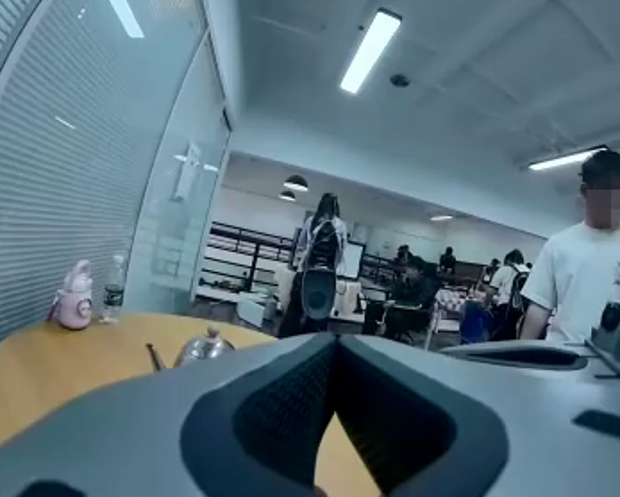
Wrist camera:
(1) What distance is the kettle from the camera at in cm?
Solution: 50
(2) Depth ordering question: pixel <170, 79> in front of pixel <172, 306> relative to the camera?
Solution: yes
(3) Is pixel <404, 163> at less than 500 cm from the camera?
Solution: yes
